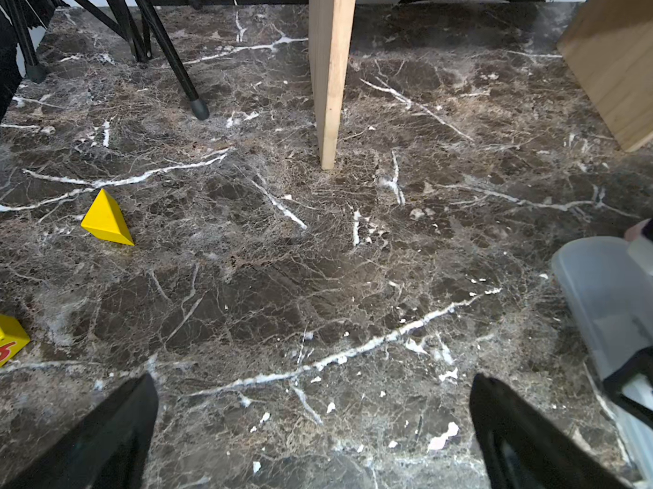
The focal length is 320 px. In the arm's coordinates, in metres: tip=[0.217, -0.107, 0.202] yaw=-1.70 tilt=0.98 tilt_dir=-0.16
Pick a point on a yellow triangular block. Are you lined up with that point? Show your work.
Yellow triangular block: pixel (105, 225)
Going straight down, the gripper lands at: (306, 398)
Error right in the picture ~ -0.194 m
Error up in the picture ~ 0.134 m
Picture right, in the arm's axes = (cos(yaw), sin(yaw)) = (cos(-1.70), sin(-1.70)) = (-0.129, -0.992)
Picture up, in the arm's axes = (-sin(yaw), cos(yaw)) = (0.992, -0.129)
Move = error right * picture right + error up * picture up = -0.194 * (-0.129, -0.992) + 0.134 * (0.992, -0.129) = (0.158, 0.175) m
Target = tip + move = (0.217, -0.107) + (0.158, 0.175) = (0.375, 0.068) m
Distance to move = sqrt(0.158**2 + 0.175**2) = 0.236 m
Lined up (within 0.02 m)? 0.236 >= 0.02, so no
